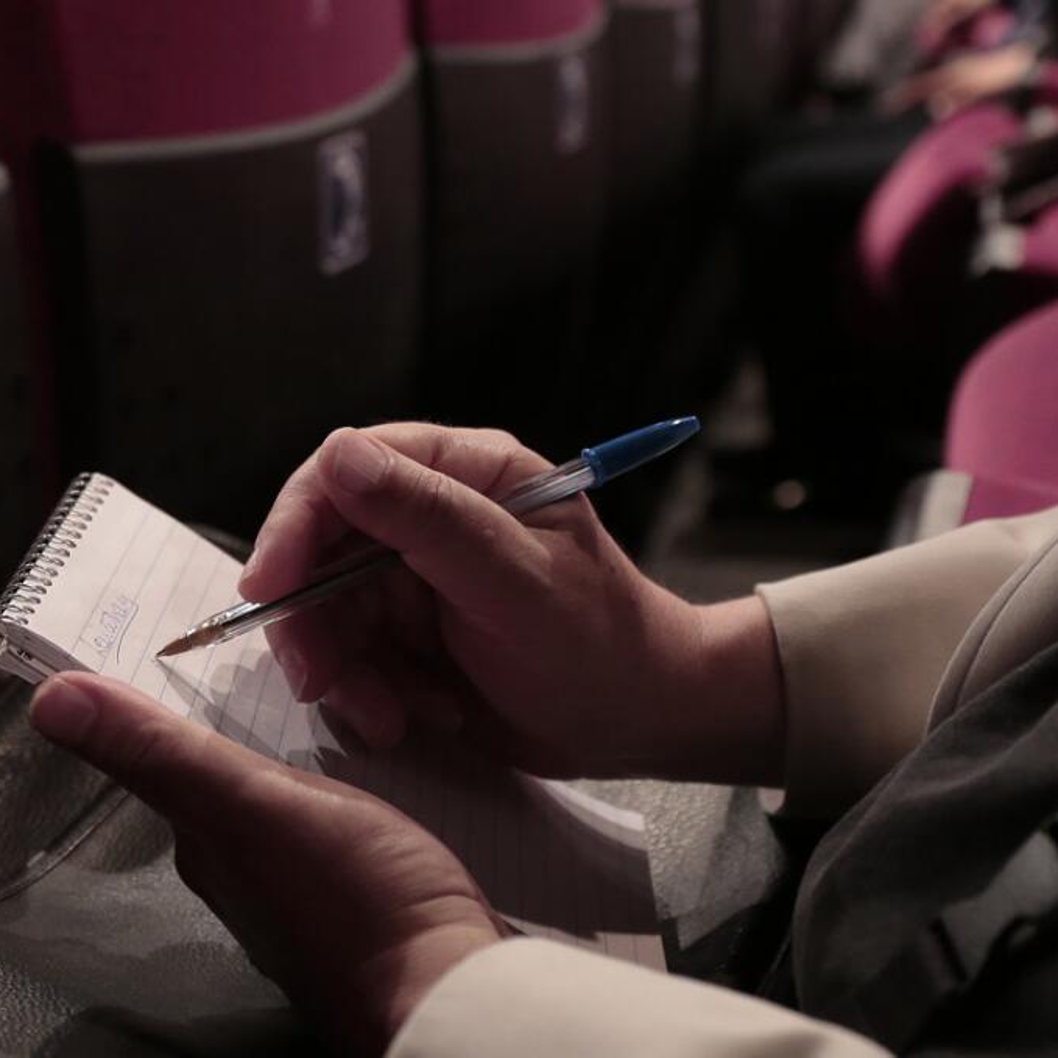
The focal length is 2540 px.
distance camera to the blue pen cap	56.9 cm
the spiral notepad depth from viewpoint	52.8 cm
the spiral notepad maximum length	15.5 cm
